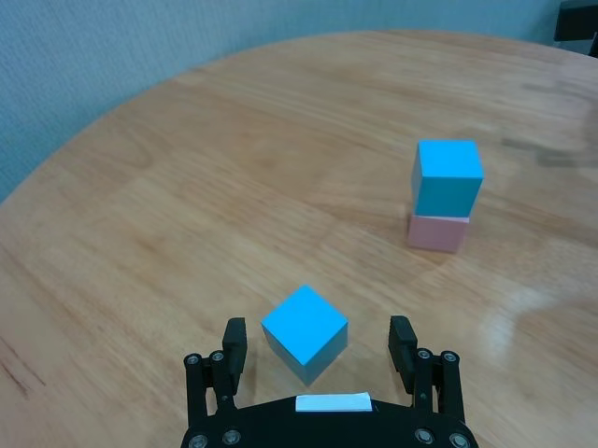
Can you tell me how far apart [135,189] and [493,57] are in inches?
14.35

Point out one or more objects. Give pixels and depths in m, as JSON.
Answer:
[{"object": "loose cube", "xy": [306, 329], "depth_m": 0.171}]

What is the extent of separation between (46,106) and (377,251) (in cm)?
34.2

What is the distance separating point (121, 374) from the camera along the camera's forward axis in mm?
197

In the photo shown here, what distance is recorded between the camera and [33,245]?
0.870ft

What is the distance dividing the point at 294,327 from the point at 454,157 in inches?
4.74

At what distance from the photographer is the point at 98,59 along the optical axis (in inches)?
13.99

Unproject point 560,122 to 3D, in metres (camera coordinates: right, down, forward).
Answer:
(0.214, -0.085, 0.292)

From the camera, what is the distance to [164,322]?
214mm

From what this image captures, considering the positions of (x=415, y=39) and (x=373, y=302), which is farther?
(x=415, y=39)

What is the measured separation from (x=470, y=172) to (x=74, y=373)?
9.31 inches

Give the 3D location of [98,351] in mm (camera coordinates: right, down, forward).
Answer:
(-111, 70, 206)

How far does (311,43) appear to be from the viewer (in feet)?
1.399

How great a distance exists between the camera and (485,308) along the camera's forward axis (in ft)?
0.657

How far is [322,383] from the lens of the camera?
7.24 inches

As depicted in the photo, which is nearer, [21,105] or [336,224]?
[336,224]

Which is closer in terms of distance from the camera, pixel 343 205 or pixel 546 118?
pixel 343 205

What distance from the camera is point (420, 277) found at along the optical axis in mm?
217
